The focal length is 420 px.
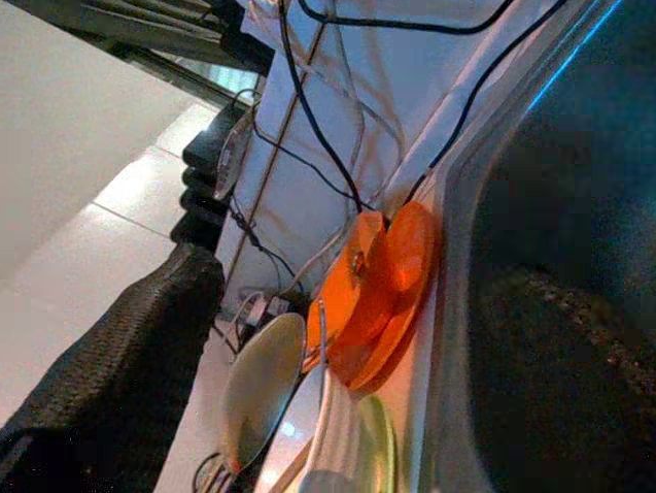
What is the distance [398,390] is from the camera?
0.332 m

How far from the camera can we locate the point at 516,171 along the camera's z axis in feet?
1.165

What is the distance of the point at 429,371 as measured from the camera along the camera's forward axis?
0.299 metres

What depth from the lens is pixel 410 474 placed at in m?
0.263

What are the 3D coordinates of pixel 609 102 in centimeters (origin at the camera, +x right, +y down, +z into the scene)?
(21.9, -11.2, 31.9)

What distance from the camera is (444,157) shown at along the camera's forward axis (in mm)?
472

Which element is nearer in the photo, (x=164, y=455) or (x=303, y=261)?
(x=164, y=455)

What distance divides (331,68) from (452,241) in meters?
0.227

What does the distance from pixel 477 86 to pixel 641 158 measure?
6.41 inches

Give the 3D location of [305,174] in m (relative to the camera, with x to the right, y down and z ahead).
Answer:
(-0.031, -0.096, 0.556)

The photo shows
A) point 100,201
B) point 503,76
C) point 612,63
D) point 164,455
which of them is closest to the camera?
point 164,455

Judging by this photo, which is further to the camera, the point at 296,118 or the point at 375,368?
the point at 296,118

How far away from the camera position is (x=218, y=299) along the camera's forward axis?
3.80 inches

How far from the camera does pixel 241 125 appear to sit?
20.08 inches

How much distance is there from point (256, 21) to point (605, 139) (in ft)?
1.198

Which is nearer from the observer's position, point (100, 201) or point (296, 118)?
point (296, 118)

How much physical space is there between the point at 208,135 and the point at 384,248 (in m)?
0.430

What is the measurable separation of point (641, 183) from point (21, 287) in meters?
0.996

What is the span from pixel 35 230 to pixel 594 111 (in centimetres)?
100.7

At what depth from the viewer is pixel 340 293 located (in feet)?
1.665

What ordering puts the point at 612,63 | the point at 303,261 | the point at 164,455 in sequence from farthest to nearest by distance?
the point at 303,261 → the point at 612,63 → the point at 164,455

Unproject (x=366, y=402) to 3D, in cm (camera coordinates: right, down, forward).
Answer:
(3.0, 12.3, 32.7)

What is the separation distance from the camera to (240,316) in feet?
2.812
